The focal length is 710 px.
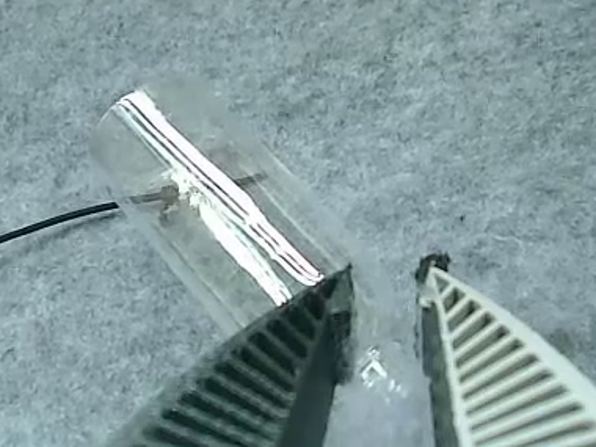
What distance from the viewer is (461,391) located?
10.2 cm

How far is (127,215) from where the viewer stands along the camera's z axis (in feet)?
0.790

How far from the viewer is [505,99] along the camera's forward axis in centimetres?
19.6

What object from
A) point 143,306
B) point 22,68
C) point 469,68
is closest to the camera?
point 469,68

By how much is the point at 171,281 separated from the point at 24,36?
0.403 feet

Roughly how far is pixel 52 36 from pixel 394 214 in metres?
0.155

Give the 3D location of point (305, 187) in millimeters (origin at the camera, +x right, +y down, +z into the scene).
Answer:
(2, -11, 216)

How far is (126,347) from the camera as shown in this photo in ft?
0.752

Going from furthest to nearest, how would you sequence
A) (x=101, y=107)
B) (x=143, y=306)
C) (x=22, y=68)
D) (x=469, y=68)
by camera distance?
(x=22, y=68), (x=101, y=107), (x=143, y=306), (x=469, y=68)

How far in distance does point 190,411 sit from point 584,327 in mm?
114

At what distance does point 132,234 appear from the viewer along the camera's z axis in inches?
9.39

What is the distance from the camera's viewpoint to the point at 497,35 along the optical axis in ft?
0.661

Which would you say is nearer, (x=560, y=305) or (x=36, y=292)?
(x=560, y=305)

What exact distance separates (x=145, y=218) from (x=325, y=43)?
8.2cm

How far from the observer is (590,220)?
0.179 metres

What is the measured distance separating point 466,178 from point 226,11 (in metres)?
0.106

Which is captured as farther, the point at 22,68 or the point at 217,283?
the point at 22,68

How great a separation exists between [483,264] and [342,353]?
0.072m

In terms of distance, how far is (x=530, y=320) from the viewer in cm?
18.0

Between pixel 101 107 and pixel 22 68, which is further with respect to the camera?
pixel 22 68

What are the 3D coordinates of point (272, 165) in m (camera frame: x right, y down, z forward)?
(-0.008, -0.018, 0.222)

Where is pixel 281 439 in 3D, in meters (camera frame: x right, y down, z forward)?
(-0.002, 0.029, 0.098)

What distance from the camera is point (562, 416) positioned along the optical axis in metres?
0.093
